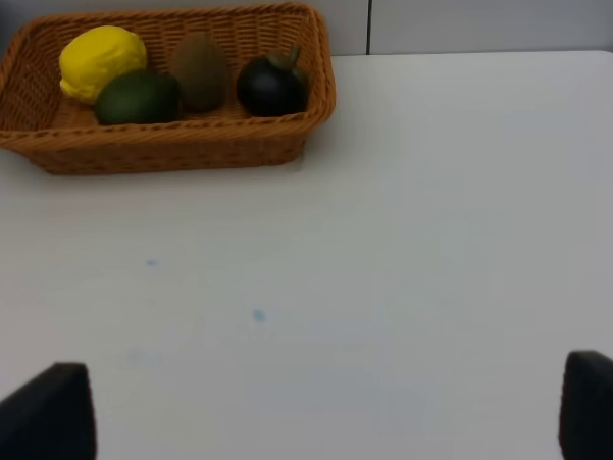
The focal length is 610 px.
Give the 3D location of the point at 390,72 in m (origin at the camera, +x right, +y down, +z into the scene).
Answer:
(0.092, -0.172, 0.676)

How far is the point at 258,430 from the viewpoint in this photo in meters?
0.396

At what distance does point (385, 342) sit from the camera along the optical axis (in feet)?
1.439

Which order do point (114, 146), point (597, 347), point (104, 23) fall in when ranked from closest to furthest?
point (597, 347), point (114, 146), point (104, 23)

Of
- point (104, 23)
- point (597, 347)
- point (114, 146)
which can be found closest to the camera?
point (597, 347)

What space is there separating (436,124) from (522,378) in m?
0.282

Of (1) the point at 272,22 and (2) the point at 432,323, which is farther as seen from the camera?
(1) the point at 272,22

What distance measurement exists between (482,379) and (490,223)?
14.9 cm

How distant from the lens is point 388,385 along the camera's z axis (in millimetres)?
416

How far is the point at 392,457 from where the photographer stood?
0.382m

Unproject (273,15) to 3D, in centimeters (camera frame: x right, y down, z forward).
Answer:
(-3.2, -21.0, 60.6)

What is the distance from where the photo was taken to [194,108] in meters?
0.593

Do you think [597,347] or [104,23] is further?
[104,23]

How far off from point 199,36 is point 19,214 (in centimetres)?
23.2

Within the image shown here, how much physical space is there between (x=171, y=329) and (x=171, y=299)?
0.092 feet

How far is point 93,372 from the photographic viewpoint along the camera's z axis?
1.406 ft

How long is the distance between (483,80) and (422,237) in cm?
24.5

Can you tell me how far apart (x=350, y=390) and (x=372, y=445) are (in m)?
0.040

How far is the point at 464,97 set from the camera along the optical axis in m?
0.641

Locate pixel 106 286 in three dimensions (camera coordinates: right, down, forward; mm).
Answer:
(-156, 44, 481)

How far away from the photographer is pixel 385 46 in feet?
2.263

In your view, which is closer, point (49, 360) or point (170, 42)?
point (49, 360)

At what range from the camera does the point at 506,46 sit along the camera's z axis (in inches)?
27.31
